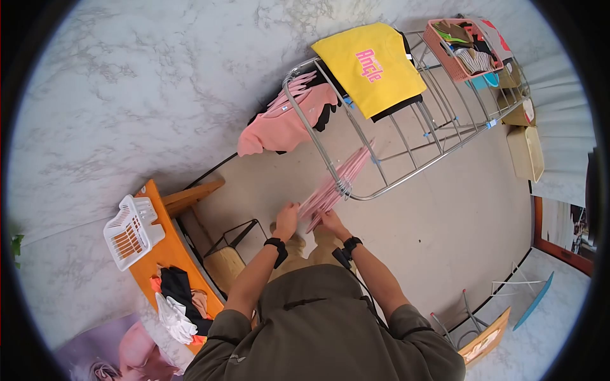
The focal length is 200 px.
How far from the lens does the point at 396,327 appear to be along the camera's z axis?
25.4cm

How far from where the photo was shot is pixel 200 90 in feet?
1.57

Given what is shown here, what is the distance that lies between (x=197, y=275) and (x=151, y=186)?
0.44 meters

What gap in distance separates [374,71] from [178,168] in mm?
1053

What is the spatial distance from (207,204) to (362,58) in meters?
1.37

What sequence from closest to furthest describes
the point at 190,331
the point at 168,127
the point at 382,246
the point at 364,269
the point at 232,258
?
the point at 364,269 → the point at 168,127 → the point at 190,331 → the point at 232,258 → the point at 382,246

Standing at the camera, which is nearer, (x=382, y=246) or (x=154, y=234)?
(x=154, y=234)

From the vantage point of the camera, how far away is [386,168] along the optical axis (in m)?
1.29

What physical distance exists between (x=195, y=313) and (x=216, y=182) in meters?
0.89

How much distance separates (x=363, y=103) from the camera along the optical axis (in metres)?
0.49

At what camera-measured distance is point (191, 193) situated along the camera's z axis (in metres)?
1.00

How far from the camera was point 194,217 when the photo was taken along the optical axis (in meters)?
1.23

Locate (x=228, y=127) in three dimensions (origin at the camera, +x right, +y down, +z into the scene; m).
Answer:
(-0.365, -0.332, 0.854)

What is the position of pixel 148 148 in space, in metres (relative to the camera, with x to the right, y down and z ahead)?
(-0.595, -0.184, 0.551)

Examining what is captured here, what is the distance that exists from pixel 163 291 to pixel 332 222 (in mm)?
841

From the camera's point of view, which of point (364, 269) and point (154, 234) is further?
point (154, 234)

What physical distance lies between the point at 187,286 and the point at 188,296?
5.3 cm

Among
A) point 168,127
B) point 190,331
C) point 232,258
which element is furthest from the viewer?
point 232,258

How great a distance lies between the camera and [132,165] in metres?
0.55

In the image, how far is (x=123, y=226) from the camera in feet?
2.17

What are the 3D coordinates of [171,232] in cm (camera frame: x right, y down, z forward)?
(-56.2, 15.3, 67.8)

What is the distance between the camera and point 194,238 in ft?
4.41

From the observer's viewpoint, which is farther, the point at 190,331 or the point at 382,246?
the point at 382,246
